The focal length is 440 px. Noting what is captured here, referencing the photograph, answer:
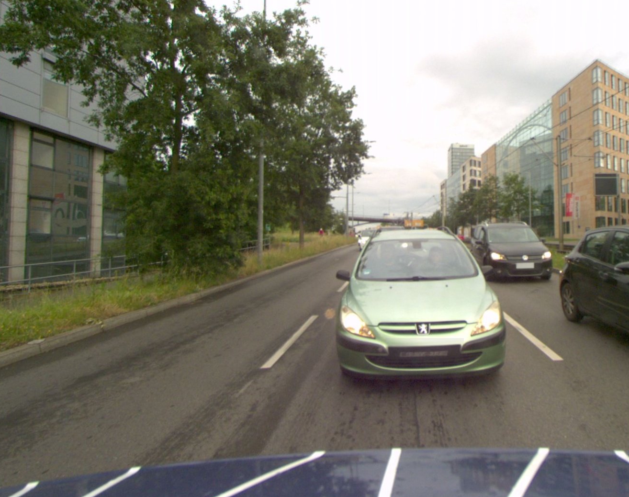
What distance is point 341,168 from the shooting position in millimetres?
26283

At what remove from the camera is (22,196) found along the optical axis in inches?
924

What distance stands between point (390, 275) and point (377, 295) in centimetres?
118

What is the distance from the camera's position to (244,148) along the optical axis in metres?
13.5

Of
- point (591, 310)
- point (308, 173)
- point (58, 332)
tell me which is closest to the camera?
point (591, 310)

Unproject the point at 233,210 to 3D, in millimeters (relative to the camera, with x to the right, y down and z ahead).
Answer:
(-2167, -1118, 13442)

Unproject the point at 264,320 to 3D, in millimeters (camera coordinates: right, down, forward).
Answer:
(-815, 1343, 8618)

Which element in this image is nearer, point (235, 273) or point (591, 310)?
point (591, 310)

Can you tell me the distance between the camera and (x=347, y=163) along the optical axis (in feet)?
91.2

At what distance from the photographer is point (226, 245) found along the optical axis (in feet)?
43.0

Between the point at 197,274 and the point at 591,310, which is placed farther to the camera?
the point at 197,274

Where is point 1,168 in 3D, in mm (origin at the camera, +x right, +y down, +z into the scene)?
(-13556, -3664, 22618)

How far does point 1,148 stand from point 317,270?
617 inches

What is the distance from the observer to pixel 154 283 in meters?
12.0

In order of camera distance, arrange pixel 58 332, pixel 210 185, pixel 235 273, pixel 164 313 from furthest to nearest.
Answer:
1. pixel 235 273
2. pixel 210 185
3. pixel 164 313
4. pixel 58 332

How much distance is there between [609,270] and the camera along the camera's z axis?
496 cm

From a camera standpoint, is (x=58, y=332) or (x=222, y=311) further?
(x=222, y=311)

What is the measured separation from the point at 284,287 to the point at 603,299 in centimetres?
929

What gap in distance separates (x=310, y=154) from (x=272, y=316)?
704 inches

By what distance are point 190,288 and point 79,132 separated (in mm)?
18619

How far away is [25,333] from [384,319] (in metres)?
5.88

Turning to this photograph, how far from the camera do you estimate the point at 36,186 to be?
80.4ft

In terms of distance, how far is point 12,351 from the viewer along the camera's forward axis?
6724mm
